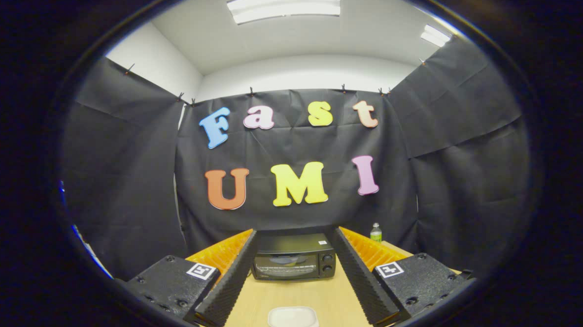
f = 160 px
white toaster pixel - Not in view
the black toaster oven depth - 48 centimeters
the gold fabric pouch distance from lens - Can't see any gold fabric pouch
